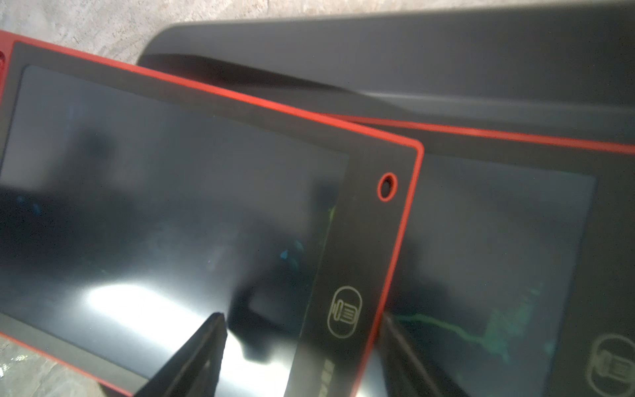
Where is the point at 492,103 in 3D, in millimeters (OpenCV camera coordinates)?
(74, -34, 87)

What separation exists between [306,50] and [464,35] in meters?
0.065

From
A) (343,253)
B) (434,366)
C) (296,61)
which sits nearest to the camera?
(434,366)

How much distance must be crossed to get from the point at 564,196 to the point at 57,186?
0.721ft

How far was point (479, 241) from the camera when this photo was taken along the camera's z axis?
0.092m

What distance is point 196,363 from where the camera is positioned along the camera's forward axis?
0.239 feet

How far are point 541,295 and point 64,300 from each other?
0.681 ft

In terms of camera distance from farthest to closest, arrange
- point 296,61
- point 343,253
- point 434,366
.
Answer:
point 296,61 > point 343,253 > point 434,366

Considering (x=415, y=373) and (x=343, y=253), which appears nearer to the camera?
(x=415, y=373)

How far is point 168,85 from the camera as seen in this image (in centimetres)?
9.5

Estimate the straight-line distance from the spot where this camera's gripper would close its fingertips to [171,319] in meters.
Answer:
0.057

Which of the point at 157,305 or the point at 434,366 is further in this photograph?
the point at 157,305

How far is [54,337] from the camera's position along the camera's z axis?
0.108 m

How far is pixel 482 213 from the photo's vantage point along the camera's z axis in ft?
0.301

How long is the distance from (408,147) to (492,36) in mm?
52

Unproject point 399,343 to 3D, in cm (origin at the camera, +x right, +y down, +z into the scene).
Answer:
(3.2, 4.4, 7.3)

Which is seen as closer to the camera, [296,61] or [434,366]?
[434,366]

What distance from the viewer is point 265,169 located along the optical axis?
0.302 feet

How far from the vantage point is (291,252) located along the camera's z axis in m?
0.089

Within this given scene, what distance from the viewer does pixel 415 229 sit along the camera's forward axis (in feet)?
0.321

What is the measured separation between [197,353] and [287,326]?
0.032 m

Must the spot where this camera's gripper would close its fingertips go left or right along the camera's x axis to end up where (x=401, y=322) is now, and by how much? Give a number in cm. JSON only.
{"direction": "right", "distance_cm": 4.2}

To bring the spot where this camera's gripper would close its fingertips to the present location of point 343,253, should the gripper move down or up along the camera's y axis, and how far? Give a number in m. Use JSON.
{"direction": "up", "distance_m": 0.031}

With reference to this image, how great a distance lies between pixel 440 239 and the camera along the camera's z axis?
9.5 cm

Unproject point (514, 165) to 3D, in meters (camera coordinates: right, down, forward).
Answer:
(0.085, -0.012, 0.090)

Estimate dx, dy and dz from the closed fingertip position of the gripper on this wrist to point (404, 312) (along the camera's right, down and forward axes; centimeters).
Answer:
(4.4, -0.4, 0.2)
